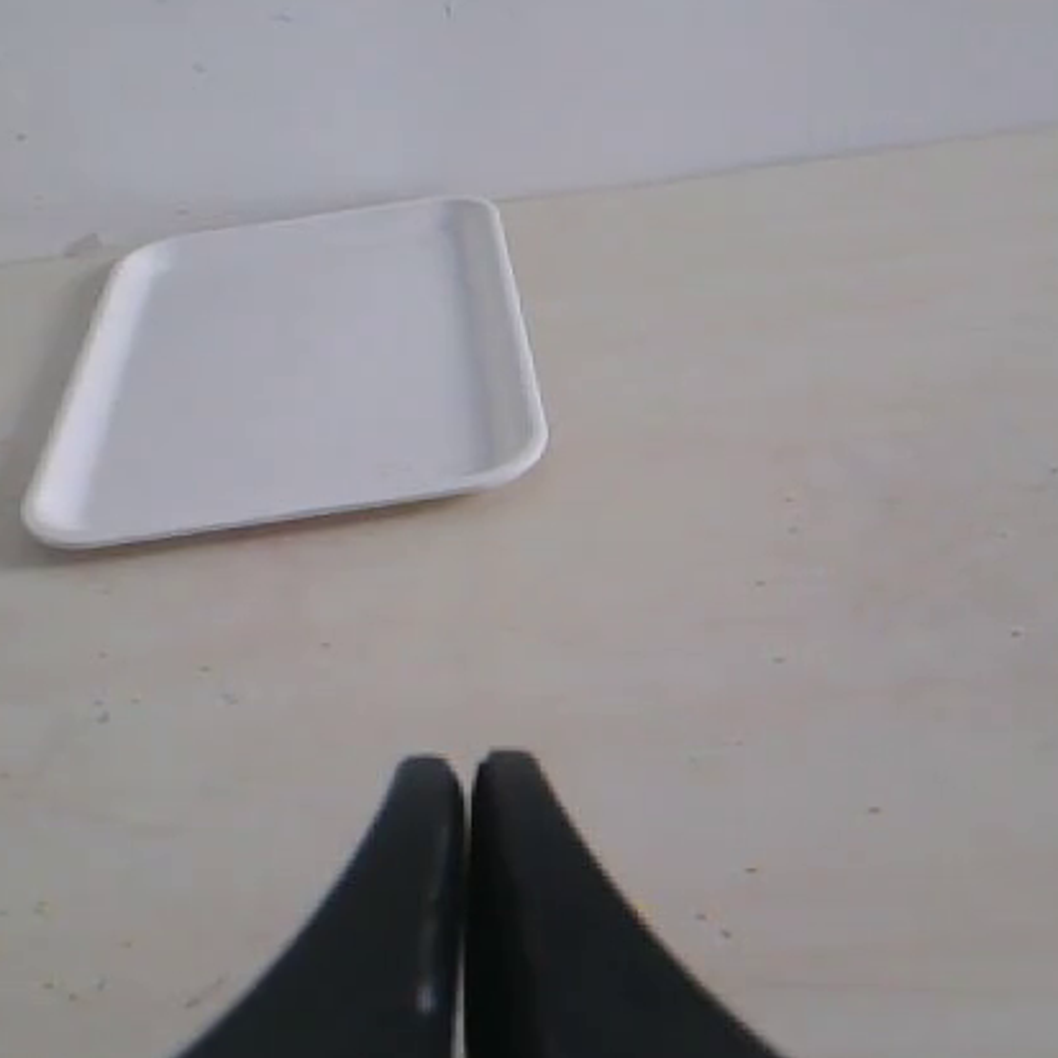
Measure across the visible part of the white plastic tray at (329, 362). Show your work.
Real size ≈ 19.3 cm
Edge pixels: (64, 402), (523, 335)
Size in pixels = √((523 - 64)² + (402 - 335)²) = 464 px
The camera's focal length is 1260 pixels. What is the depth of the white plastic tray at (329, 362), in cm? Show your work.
Depth = focal length × real size / size in pixels = 1260 × 19.3 / 464 = 52.4 cm
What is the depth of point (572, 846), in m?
0.10
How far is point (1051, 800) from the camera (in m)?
0.32
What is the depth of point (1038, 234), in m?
0.56
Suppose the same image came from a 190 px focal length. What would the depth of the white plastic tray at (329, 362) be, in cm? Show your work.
Depth = focal length × real size / size in pixels = 190 × 19.3 / 464 = 7.9 cm
